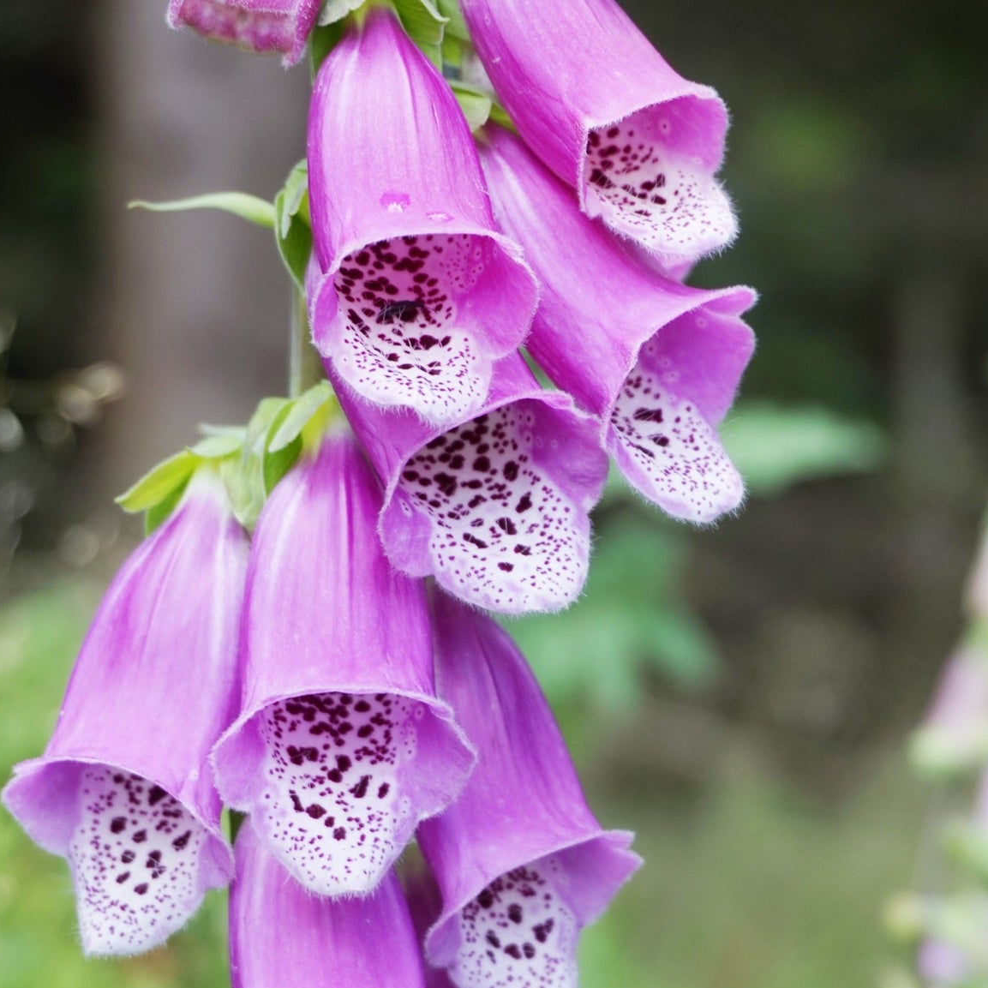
depth of the flower tube @ 147,732
Roughly 19.7 cm from the viewpoint.
Longest side of the flower tube @ 147,732 — how long?
Somewhere around 4.3 cm.
